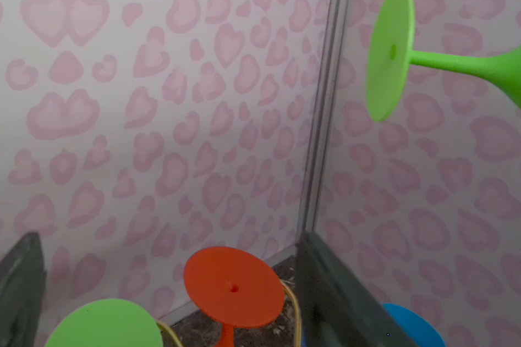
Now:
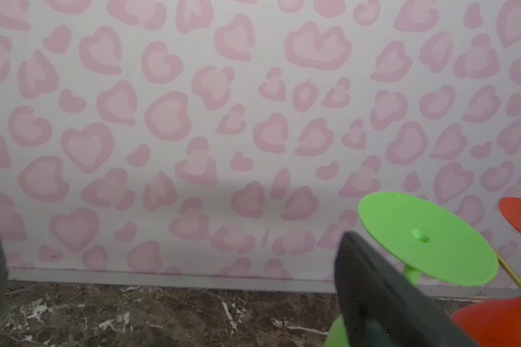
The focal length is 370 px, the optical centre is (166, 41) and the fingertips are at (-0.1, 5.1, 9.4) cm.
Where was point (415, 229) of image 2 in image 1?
out of view
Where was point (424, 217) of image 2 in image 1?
[112, 330]
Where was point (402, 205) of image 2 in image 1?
[93, 321]
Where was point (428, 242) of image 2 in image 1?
out of view
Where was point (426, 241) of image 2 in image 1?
out of view
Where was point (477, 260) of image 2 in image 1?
out of view
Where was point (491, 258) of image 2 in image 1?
out of view
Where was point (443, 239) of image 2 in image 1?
out of view
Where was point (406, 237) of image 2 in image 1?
out of view
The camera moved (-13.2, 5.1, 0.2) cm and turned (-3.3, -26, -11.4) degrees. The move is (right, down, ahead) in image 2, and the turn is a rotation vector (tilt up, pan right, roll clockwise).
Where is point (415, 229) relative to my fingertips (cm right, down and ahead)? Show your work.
In image 1: out of view, so can't triangulate
Depth by eye ≈ 24.9 cm
Right of the camera ≈ 16.8 cm
Down from the camera ≈ 11.9 cm
From the fingertips = (right, down, depth) − fingertips = (16.8, 11.9, 24.9) − (-0.1, 5.1, 9.4) = (16.9, 6.8, 15.5) cm
Between the fingers? no
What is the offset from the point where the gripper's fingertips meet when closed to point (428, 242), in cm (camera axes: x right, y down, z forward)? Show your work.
In image 1: out of view, so can't triangulate
Depth by eye ≈ 23.9 cm
Right of the camera ≈ 17.1 cm
Down from the camera ≈ 12.2 cm
From the fingertips = (right, down, depth) − fingertips = (17.1, 12.2, 23.9) − (-0.1, 5.1, 9.4) = (17.2, 7.1, 14.5) cm
Between the fingers? no
